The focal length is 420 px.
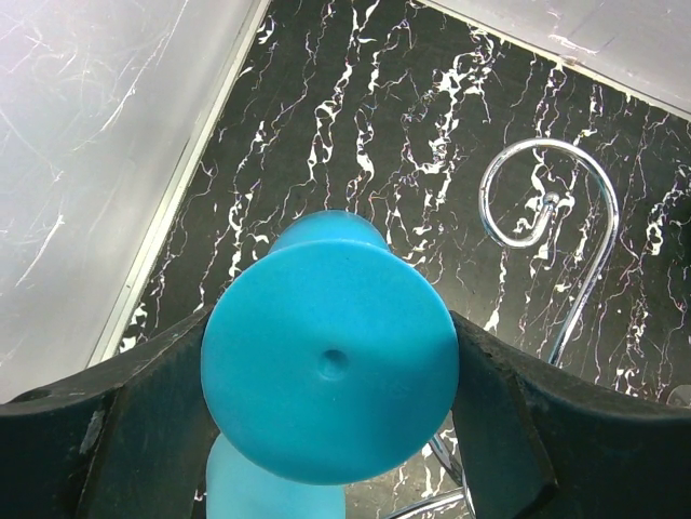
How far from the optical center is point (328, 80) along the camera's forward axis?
0.507m

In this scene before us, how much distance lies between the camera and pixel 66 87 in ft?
0.887

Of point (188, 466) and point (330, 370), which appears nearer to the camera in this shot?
point (188, 466)

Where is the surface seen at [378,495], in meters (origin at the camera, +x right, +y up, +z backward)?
(0.044, -0.252, -0.455)

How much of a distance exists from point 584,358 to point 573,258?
121 mm

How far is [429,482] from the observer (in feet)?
1.522

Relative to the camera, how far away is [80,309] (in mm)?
403

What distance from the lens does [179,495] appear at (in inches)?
4.09

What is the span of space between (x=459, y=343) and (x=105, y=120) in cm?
32.6

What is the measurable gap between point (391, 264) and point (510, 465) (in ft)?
0.200

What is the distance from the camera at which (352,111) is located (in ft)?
1.661

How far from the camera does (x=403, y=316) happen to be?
12.8 cm

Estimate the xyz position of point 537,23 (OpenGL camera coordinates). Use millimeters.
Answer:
(257, 308, -539)

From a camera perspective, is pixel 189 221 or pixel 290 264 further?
pixel 189 221

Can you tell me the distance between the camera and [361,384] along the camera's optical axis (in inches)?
5.07

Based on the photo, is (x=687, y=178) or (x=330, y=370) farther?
(x=687, y=178)

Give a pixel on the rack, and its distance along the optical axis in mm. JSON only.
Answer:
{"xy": [551, 205], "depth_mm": 521}

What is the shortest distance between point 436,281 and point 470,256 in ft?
0.170

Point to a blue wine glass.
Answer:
[329,362]
